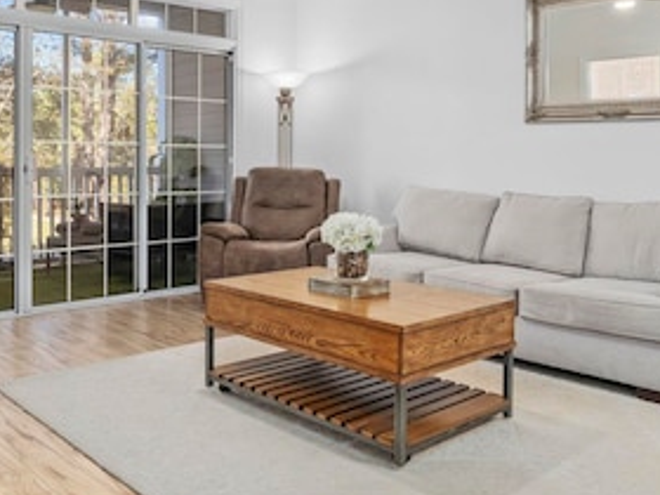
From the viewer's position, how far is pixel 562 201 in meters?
4.46

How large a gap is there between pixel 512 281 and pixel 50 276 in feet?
10.0

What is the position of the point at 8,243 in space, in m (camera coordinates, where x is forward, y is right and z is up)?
(4.78, -2.12, 0.03)

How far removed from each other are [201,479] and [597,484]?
51.2 inches

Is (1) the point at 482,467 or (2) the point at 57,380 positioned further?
(2) the point at 57,380

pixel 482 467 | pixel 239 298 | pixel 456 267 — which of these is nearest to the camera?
pixel 482 467

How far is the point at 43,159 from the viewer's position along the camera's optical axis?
4869 mm

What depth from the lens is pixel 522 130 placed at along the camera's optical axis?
4.90m

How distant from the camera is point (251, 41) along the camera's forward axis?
6.03 metres

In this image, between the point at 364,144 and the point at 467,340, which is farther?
the point at 364,144

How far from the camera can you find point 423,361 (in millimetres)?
2770

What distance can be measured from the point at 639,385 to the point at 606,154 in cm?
159

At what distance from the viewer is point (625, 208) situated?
13.8ft

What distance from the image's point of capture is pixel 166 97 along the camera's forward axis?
552 centimetres

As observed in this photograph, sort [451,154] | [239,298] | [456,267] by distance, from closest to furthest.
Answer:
[239,298] < [456,267] < [451,154]

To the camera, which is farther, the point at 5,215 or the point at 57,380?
the point at 5,215

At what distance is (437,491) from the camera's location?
2513 mm

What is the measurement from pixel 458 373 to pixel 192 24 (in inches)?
135

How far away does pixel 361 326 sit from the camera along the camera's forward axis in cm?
280

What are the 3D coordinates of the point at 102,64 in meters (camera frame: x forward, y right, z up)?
(5.11, -1.63, 1.31)

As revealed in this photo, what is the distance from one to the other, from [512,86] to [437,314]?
8.40 ft

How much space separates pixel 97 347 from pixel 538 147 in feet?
9.73

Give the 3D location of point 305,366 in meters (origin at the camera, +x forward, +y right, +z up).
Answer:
(3.53, -0.12, -0.54)
